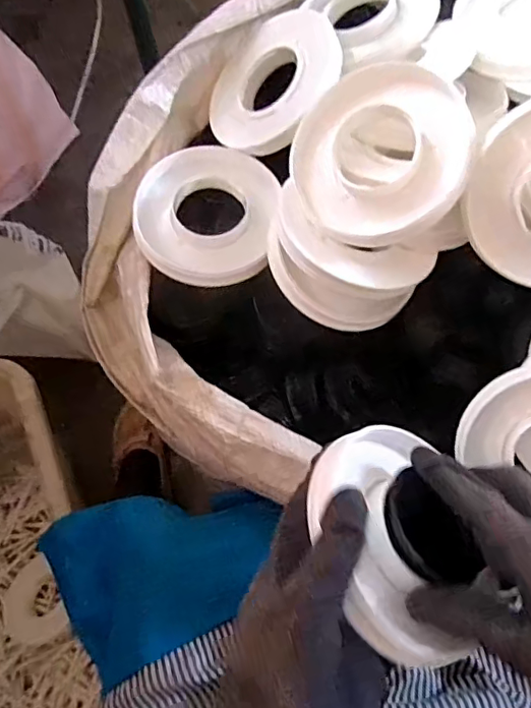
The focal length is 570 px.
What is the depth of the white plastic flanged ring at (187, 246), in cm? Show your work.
Edge pixels: (132, 214), (274, 214)
Actual span: about 12.0 cm
Span in pixels = 274 - 132 = 142 px
Distance from the camera = focal length * actual span / span in pixels = 570 * 12.0 / 142 = 48.2 cm
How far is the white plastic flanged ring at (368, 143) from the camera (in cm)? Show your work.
Edge pixels: (289, 157), (471, 157)
Actual span: about 13.1 cm
Span in pixels = 471 - 289 = 182 px
Distance from the camera = focal length * actual span / span in pixels = 570 * 13.1 / 182 = 41.0 cm
